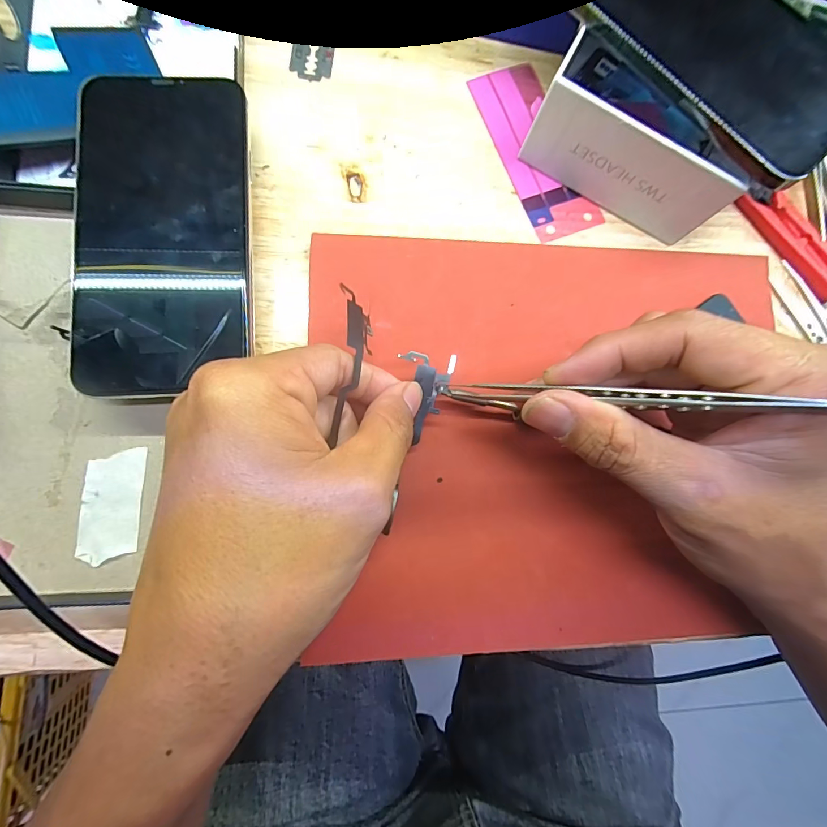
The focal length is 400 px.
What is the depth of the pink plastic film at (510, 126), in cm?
22.0
